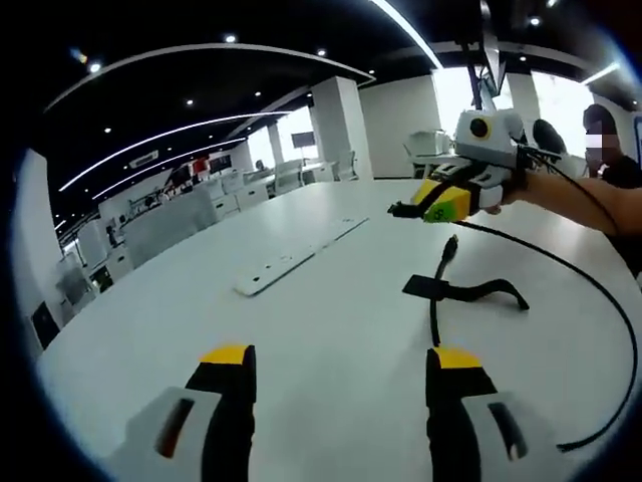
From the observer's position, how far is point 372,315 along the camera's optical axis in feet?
0.635

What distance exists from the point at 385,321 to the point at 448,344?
0.063m

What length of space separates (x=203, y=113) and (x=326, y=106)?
2887 millimetres

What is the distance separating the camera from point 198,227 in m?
0.735

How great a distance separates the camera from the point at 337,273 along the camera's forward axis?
273 millimetres

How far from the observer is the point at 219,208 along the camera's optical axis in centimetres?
187.7

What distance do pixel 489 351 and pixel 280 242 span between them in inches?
15.11

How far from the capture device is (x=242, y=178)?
90.07 inches

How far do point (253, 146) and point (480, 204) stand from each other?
716.9 cm

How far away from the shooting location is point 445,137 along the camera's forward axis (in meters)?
2.045

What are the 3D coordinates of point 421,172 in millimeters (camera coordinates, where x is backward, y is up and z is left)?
(-2153, 846, -947)

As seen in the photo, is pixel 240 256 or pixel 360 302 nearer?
pixel 360 302

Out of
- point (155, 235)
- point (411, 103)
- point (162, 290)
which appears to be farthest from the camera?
point (411, 103)

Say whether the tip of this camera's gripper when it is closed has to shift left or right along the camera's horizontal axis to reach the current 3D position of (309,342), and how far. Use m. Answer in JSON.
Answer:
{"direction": "left", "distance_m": 0.023}

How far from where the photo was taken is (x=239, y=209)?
2.063m

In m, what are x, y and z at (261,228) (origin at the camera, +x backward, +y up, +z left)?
(-0.535, 0.050, 0.202)

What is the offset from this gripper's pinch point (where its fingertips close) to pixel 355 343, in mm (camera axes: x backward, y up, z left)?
(-43, -31, -18)

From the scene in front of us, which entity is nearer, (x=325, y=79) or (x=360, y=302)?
(x=360, y=302)

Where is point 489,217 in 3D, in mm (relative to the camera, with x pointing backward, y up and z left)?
(-342, 60, -302)

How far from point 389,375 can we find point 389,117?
5.366 meters

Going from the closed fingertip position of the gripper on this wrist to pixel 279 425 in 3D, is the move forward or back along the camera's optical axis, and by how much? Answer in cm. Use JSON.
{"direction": "back", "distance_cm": 2.0}

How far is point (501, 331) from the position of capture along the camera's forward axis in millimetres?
132

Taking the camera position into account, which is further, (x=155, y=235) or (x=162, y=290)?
(x=155, y=235)

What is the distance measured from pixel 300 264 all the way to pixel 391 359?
205 millimetres

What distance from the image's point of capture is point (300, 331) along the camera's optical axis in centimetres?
19.1

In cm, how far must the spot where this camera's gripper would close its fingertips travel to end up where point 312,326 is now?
7.8

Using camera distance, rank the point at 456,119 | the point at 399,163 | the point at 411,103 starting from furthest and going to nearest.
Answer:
the point at 399,163
the point at 411,103
the point at 456,119
